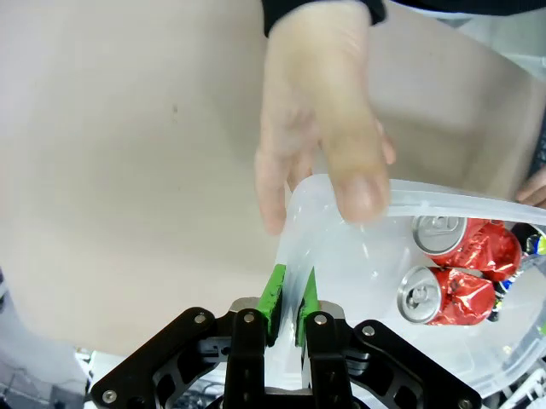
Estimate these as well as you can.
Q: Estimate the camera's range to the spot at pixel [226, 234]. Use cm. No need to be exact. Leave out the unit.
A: 38
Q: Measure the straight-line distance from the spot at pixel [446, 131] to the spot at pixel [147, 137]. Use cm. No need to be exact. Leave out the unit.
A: 37
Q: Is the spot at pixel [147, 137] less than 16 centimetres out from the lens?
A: Nope
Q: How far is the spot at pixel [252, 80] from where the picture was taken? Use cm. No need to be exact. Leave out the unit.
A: 31
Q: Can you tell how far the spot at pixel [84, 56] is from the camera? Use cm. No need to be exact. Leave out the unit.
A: 27
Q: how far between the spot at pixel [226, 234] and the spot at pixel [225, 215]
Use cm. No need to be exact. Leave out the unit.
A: 3
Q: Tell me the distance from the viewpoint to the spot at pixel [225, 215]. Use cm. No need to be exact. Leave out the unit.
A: 37
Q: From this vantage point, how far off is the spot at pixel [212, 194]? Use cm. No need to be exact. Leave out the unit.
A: 36
